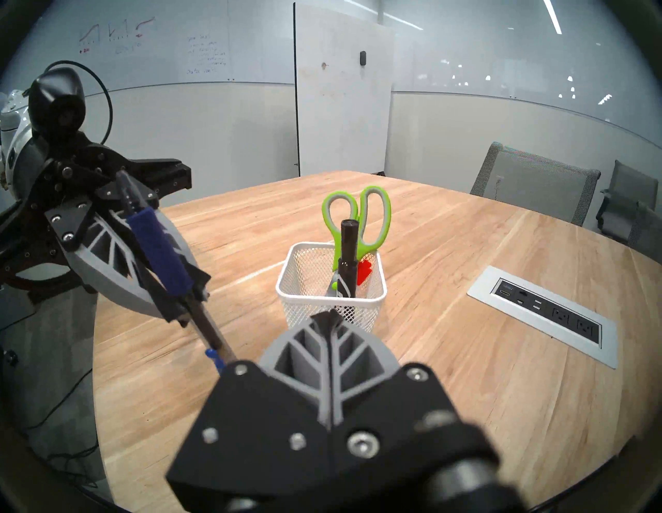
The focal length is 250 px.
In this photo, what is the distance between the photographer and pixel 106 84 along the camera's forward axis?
1199 mm

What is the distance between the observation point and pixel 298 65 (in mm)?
1793

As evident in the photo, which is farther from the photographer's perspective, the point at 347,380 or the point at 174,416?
the point at 174,416

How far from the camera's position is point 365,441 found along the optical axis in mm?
52

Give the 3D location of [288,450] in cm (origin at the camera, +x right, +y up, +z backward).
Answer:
(-0.8, -4.4, -4.9)

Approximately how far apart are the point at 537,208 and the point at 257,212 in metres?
0.994

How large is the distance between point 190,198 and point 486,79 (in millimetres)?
2712

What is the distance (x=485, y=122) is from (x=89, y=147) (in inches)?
108.85

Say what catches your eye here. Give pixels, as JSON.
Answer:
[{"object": "scissors", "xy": [358, 221]}]

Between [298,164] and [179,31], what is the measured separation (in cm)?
131.8

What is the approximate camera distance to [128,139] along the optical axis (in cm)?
143.2

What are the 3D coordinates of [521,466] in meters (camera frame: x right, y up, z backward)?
(0.173, -0.193, -0.164)

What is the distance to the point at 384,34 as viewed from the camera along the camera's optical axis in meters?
2.163

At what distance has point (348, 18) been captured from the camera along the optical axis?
73.38 inches

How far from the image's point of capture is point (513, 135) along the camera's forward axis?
77.10 inches

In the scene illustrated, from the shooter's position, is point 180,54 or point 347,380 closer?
point 347,380

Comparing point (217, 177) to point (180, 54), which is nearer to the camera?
point (180, 54)

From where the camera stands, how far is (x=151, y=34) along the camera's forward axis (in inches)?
48.48
